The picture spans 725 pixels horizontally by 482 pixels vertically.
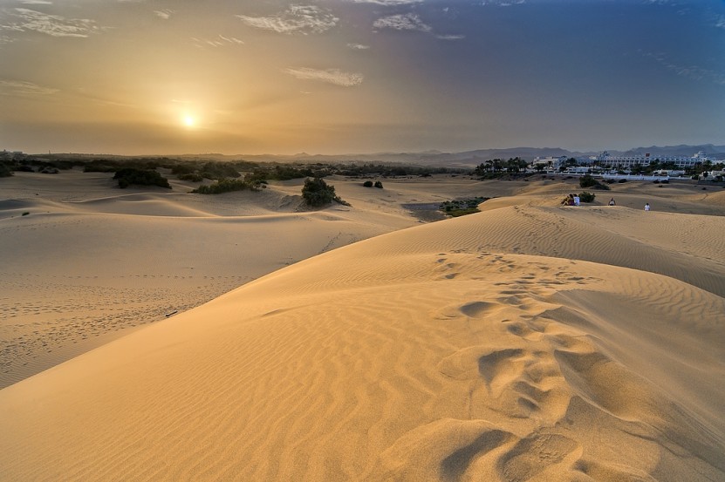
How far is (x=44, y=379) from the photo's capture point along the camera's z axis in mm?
5332

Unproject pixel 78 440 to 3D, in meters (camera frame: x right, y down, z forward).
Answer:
(-2.48, 1.74, 3.16)

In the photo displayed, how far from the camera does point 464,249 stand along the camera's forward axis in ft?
35.6

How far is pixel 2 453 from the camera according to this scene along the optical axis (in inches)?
129

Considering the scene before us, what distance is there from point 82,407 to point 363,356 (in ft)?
10.1

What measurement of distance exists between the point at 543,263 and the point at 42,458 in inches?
325

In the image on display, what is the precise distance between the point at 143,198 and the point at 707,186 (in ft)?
207

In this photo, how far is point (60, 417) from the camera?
12.3 ft

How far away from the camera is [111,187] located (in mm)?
32469

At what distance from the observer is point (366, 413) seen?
8.54 ft

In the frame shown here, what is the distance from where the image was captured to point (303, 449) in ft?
7.73

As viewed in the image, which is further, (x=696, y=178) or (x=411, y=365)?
(x=696, y=178)

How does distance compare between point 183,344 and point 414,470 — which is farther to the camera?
point 183,344

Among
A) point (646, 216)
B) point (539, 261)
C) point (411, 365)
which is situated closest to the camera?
point (411, 365)

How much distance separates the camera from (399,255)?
10562 millimetres

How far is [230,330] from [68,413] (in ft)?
7.16

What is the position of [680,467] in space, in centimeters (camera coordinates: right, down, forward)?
(179, 128, 204)

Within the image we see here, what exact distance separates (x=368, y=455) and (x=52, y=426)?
3434 millimetres

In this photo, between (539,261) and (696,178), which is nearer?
(539,261)

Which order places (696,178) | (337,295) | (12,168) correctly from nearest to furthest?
1. (337,295)
2. (12,168)
3. (696,178)

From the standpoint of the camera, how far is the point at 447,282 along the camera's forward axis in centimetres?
651

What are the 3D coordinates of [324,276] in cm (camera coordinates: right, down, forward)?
(-98, 93, 945)

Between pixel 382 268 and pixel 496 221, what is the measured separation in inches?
261
